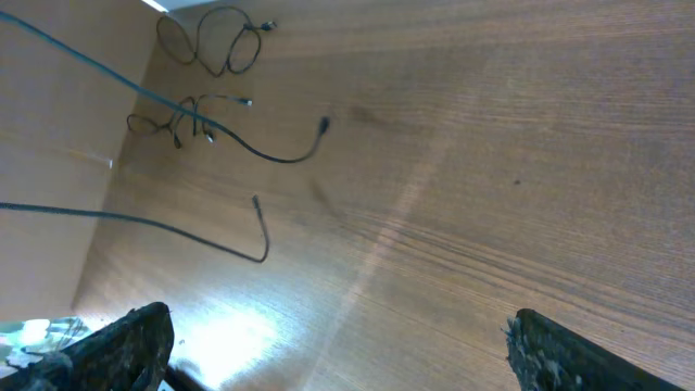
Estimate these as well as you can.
Operator: So how far away from us is the spot at pixel 434,277 in this picture? Round it.
Robot: 40 cm
Operator: Next: the spot at pixel 175,331 or the spot at pixel 621,295, which is closer to the camera?
Robot: The spot at pixel 621,295
Operator: Who is nearer to the camera, the spot at pixel 632,247 or the spot at pixel 510,197?
Robot: The spot at pixel 632,247
Operator: From the camera, how far is the spot at pixel 545,212? Round it.
Robot: 36 cm
Operator: Estimate the distance from the camera to the spot at pixel 256,210. Round it.
Robot: 58 cm
